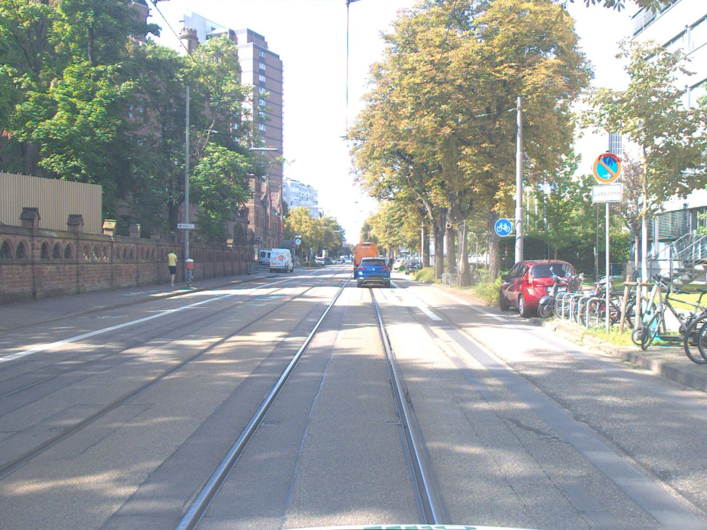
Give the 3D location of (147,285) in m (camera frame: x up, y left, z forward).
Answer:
(-0.93, 10.05, 35.37)

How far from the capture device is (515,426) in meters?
6.49

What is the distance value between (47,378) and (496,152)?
2014cm

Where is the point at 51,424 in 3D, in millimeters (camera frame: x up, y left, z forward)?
(-1401, 2776, 6699)

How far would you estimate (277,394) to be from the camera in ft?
26.6

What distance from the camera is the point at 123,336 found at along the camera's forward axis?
14186mm

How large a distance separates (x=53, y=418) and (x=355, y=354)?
17.0 ft

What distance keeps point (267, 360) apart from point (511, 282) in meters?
12.2

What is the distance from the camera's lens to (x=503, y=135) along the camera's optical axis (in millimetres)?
27391

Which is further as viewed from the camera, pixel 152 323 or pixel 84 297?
pixel 84 297

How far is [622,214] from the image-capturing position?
3729 centimetres

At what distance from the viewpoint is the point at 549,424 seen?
21.6 feet

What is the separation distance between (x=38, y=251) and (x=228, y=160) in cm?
2489

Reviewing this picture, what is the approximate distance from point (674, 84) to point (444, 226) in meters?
36.6

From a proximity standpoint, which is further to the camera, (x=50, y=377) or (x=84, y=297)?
(x=84, y=297)

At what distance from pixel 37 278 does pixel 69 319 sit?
5.37 meters

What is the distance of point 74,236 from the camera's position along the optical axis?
26.4 meters

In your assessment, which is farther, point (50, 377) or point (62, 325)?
point (62, 325)

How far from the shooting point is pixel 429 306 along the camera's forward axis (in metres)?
22.6

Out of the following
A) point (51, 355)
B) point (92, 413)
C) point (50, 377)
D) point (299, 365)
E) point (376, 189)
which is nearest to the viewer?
point (92, 413)

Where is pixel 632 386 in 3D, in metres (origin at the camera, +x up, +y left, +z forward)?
(-1.45, -3.50, 8.83)

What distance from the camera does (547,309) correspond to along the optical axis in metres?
18.5

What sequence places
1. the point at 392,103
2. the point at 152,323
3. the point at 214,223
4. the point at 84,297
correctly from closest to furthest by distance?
the point at 152,323
the point at 84,297
the point at 392,103
the point at 214,223
